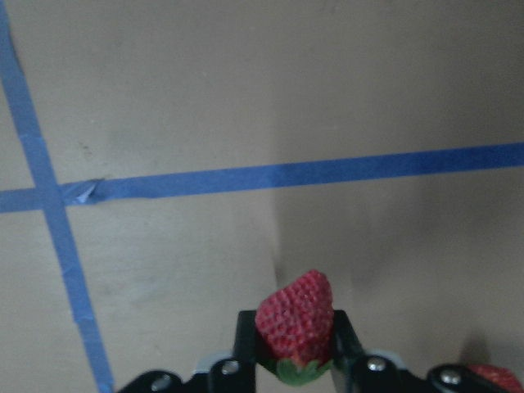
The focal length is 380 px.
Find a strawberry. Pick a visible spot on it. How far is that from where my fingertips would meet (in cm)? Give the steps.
Where the fingertips would meet: at (292, 334), depth ~ 16.0 cm
Strawberry: at (293, 319), depth ~ 12.8 cm
Ahead = object depth - fingertip depth = 12.8 - 16.0 = -3.2 cm
Right of the fingertips ~ -0.2 cm
Down from the fingertips ~ -1.7 cm
Straight-line distance = sqrt(ahead**2 + right**2 + down**2) = sqrt((-3.2)**2 + (-0.2)**2 + (-1.7)**2) = 3.6 cm
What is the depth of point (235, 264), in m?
0.171
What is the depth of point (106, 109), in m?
0.150
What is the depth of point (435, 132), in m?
0.151
